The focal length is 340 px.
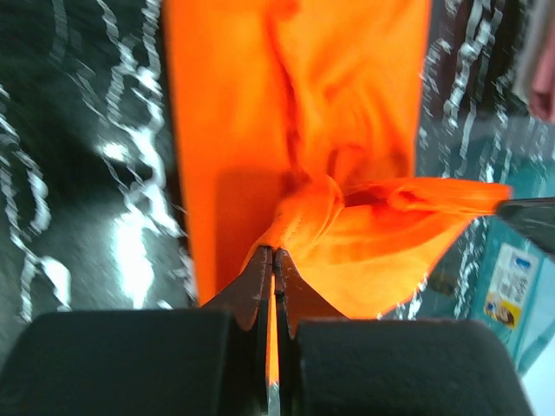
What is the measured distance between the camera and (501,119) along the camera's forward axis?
1.402 feet

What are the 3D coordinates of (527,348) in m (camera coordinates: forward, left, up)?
(0.609, -0.453, -0.251)

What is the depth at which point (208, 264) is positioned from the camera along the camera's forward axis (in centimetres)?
21.3

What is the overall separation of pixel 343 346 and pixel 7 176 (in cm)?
16.8

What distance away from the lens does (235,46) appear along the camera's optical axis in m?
0.187

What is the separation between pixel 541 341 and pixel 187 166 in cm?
73.4

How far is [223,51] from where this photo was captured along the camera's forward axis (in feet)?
0.602

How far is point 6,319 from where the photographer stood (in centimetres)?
15.8

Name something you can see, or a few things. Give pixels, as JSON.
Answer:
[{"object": "pinched cloth", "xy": [303, 212]}]

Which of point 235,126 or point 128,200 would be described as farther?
point 235,126

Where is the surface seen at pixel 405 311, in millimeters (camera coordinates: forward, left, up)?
(412, -155, -123)

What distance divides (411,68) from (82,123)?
25.0 cm

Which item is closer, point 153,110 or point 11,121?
point 11,121

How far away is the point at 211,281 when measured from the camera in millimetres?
216

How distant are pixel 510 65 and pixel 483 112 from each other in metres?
0.070

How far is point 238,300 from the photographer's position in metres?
0.085

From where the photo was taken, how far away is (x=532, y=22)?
39.9cm

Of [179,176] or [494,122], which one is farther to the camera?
[494,122]
